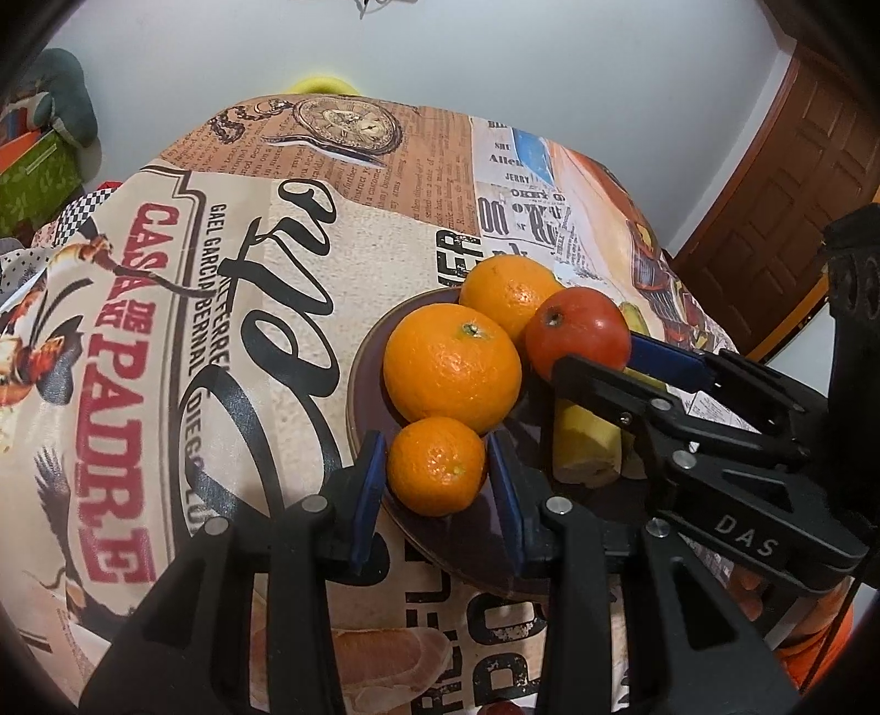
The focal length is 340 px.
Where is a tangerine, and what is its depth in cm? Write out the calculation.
Pixel: (450, 361)
Edge pixels: (384, 354), (521, 377)
Apparent span = √((521 - 384)² + (377 - 354)²) = 139 px
Real span ≈ 5.9 cm
Distance = focal length · real span / apparent span = 340 · 5.9 / 139 = 14.4 cm
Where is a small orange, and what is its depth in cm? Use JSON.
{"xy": [435, 457], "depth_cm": 10.4}
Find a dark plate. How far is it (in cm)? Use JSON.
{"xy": [466, 544], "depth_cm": 11.0}
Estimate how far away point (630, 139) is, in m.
1.114
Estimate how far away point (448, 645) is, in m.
0.096
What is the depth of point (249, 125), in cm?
23.4
